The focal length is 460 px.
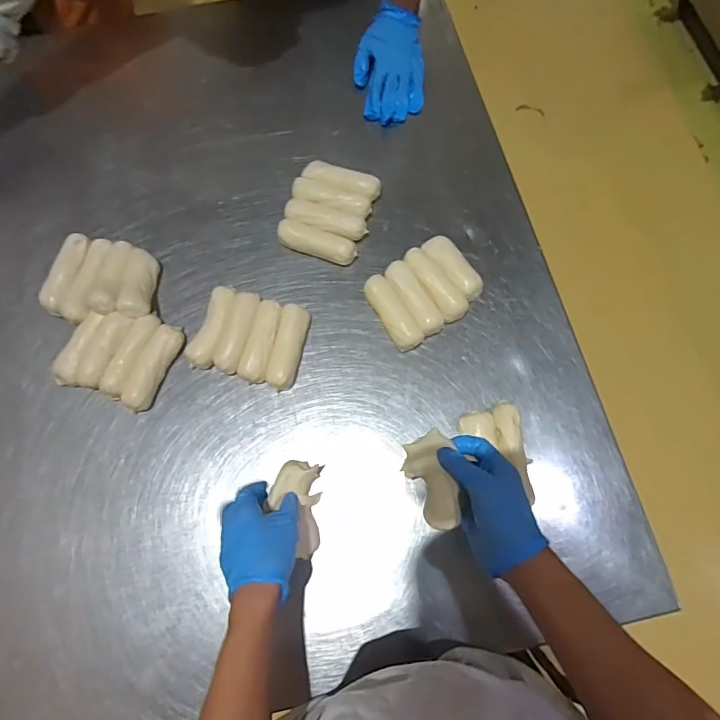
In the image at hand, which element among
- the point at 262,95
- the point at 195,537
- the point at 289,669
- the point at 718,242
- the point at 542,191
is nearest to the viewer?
the point at 289,669

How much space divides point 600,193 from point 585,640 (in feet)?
6.860

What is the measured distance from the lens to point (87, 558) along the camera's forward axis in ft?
1.723

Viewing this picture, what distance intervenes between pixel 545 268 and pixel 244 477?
0.477 meters

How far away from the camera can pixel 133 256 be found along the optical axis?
23.97 inches

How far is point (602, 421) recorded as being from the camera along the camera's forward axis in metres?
0.556

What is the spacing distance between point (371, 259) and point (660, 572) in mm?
507

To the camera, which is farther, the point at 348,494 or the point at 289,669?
the point at 348,494

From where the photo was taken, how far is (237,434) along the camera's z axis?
56.5 centimetres

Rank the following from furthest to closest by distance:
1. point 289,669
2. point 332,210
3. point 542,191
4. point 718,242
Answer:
point 542,191 → point 718,242 → point 332,210 → point 289,669

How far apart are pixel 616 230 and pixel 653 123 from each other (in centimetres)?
43.3

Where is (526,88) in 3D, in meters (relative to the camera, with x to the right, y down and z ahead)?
(0.723, -1.178, 1.974)

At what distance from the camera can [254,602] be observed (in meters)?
0.381

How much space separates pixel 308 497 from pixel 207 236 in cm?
38.6

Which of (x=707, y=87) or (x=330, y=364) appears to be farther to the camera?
(x=707, y=87)

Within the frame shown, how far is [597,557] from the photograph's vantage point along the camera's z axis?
52.0cm

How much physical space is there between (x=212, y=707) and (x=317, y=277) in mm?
477

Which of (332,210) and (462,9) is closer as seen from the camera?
(332,210)

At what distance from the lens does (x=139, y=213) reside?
0.827 m

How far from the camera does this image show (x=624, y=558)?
0.514 m

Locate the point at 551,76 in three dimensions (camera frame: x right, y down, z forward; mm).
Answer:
(814, -1200, 1930)

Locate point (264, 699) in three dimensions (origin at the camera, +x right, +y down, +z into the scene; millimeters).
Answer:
(-76, 269, 360)

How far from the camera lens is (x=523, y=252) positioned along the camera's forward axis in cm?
62.5
